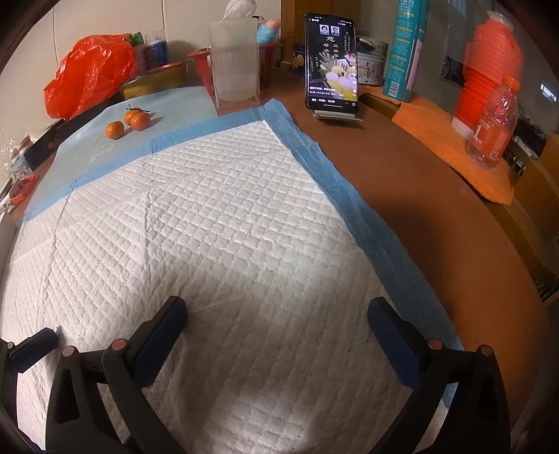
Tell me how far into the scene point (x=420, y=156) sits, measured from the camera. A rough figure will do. 8 inches, roughly.
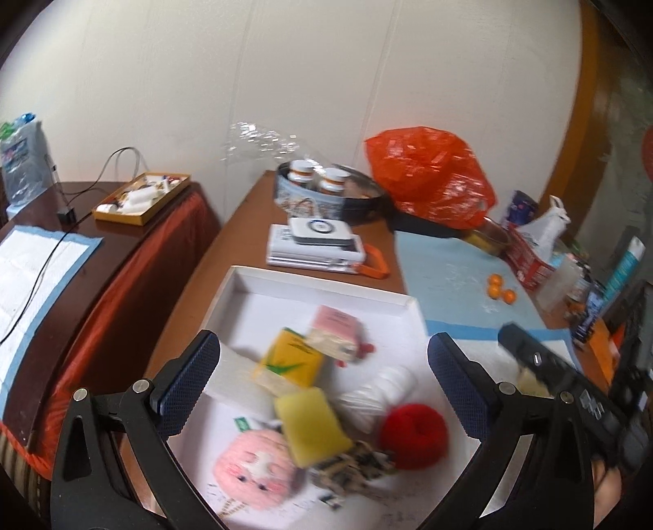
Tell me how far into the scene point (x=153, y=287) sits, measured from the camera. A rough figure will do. 19 inches, roughly.
